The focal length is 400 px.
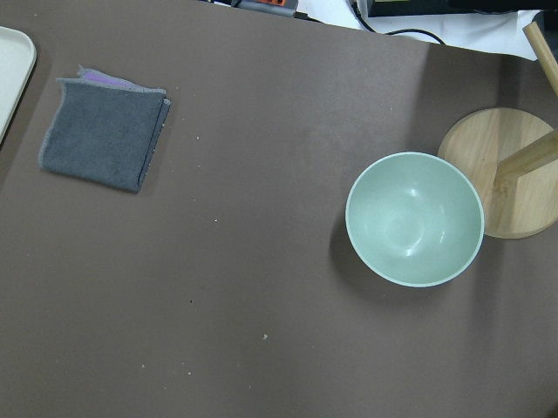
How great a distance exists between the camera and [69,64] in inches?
19.67

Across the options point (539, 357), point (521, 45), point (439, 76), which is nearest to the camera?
point (539, 357)

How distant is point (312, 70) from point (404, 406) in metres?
0.386

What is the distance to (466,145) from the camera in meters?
0.451

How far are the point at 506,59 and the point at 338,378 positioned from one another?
418 mm

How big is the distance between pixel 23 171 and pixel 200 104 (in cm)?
22.4

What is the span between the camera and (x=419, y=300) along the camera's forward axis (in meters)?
0.430

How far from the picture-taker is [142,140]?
465 mm

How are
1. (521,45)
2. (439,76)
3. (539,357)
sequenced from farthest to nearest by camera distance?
(521,45)
(439,76)
(539,357)

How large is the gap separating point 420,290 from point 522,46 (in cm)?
42.0

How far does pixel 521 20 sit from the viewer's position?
603 millimetres

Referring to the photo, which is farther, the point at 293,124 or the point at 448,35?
the point at 448,35

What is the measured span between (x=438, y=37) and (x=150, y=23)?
0.403 m

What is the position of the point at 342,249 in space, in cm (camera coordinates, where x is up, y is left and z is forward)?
(-4.6, -6.8, 44.4)

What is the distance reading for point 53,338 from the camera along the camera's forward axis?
1.429 feet

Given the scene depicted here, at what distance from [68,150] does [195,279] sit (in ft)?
0.696

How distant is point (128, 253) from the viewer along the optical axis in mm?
451

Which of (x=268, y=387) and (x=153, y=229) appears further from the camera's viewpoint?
(x=153, y=229)

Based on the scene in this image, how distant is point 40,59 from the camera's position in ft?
1.649

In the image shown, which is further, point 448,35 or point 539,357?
point 448,35

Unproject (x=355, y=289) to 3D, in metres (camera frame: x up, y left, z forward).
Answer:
(-0.088, -0.081, 0.435)

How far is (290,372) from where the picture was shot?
0.420 m

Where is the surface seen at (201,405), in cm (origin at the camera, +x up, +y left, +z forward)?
(-20.5, 8.1, 41.7)
